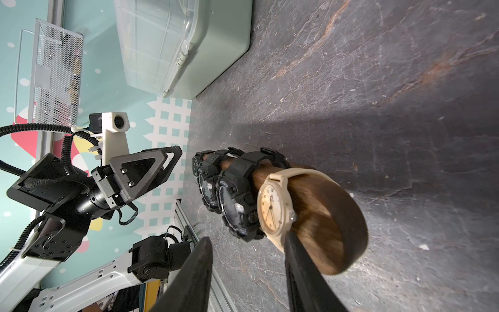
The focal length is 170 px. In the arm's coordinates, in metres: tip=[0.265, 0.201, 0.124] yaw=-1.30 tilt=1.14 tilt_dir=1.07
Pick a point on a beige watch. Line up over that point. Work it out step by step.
Beige watch: pixel (276, 212)
Spot straight below the gripper: (271, 246)
Error right in the picture ≈ 0.008 m
Error up in the picture ≈ 0.018 m
Picture right, in the arm's axes = (cos(yaw), sin(yaw)) = (cos(-1.30), sin(-1.30)) = (0.267, -0.964)
Picture up, in the arm's axes = (-sin(yaw), cos(yaw)) = (0.964, 0.267)
Move = error right × picture right + error up × picture up = 0.008 × (0.267, -0.964) + 0.018 × (0.964, 0.267) = (0.019, -0.003) m
Target = tip + move = (0.265, 0.201) + (0.019, -0.003) = (0.284, 0.198) m
Length of the move = √(0.019² + (-0.003)²) = 0.019 m
Lined up before moving (within 0.02 m)? 0.019 < 0.02, so yes
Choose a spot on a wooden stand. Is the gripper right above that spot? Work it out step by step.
Wooden stand: pixel (330, 228)
Spot straight below the gripper: (271, 246)
Error right in the picture ≈ 0.033 m
Error up in the picture ≈ 0.013 m
Picture right, in the arm's axes = (cos(yaw), sin(yaw)) = (cos(-1.30), sin(-1.30)) = (0.267, -0.964)
Picture up, in the arm's axes = (-sin(yaw), cos(yaw)) = (0.964, 0.267)
Move = error right × picture right + error up × picture up = 0.033 × (0.267, -0.964) + 0.013 × (0.964, 0.267) = (0.021, -0.028) m
Target = tip + move = (0.265, 0.201) + (0.021, -0.028) = (0.286, 0.173) m
Length of the move = √(0.021² + (-0.028)²) = 0.035 m
Lined up (within 0.02 m)? 0.035 ≥ 0.02, so no
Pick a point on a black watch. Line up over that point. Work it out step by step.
Black watch: pixel (208, 168)
Spot straight below the gripper: (271, 246)
Error right in the picture ≈ -0.091 m
Error up in the picture ≈ 0.053 m
Picture right, in the arm's axes = (cos(yaw), sin(yaw)) = (cos(-1.30), sin(-1.30)) = (0.267, -0.964)
Picture up, in the arm's axes = (-sin(yaw), cos(yaw)) = (0.964, 0.267)
Move = error right × picture right + error up × picture up = -0.091 × (0.267, -0.964) + 0.053 × (0.964, 0.267) = (0.027, 0.102) m
Target = tip + move = (0.265, 0.201) + (0.027, 0.102) = (0.292, 0.303) m
Length of the move = √(0.027² + 0.102²) = 0.106 m
Lined up before moving (within 0.02 m)? 0.106 ≥ 0.02, so no
